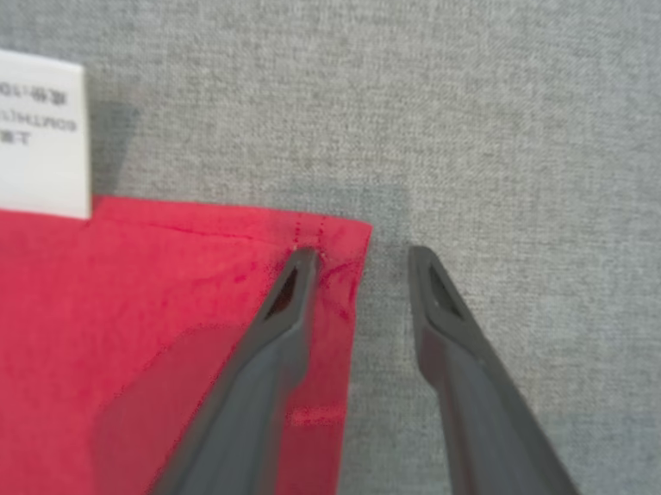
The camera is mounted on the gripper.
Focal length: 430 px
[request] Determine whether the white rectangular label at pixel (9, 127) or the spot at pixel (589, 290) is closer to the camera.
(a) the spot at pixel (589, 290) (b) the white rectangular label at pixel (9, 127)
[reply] (b)
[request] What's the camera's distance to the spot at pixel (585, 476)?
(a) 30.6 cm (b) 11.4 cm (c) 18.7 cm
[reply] (b)
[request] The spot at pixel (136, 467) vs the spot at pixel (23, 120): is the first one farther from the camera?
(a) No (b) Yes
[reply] (b)
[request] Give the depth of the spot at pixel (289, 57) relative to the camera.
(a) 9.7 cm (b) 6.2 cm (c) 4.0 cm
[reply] (a)
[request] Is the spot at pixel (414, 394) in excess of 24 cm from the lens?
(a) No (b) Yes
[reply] (a)
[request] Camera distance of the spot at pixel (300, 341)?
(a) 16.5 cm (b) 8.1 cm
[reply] (b)
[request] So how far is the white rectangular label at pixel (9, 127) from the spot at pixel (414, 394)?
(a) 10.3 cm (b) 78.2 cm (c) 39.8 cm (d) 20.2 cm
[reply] (a)
